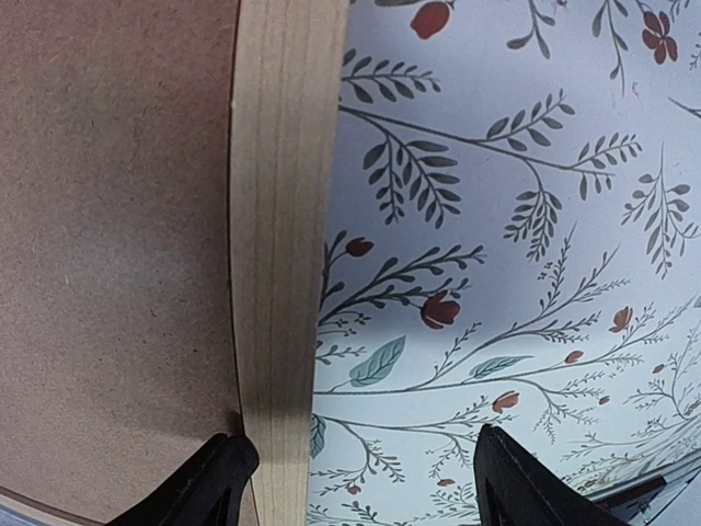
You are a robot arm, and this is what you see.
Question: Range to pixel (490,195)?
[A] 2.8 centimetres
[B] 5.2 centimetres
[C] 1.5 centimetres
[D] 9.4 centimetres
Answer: D

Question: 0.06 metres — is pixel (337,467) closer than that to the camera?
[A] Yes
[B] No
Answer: B

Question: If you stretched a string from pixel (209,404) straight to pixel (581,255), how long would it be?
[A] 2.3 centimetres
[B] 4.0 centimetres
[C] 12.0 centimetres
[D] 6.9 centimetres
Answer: C

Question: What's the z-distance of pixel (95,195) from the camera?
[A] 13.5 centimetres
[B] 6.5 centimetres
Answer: B

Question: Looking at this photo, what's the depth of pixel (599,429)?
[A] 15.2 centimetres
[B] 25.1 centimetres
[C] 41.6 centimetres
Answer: A

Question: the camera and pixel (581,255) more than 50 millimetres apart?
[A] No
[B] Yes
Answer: B

